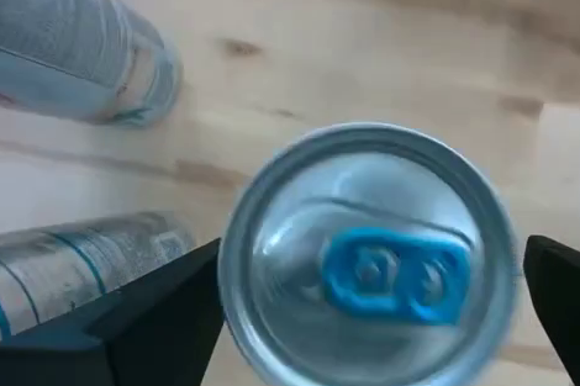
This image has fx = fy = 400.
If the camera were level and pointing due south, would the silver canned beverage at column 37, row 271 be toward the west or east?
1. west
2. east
2. east

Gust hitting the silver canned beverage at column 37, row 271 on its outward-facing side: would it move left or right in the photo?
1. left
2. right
2. right

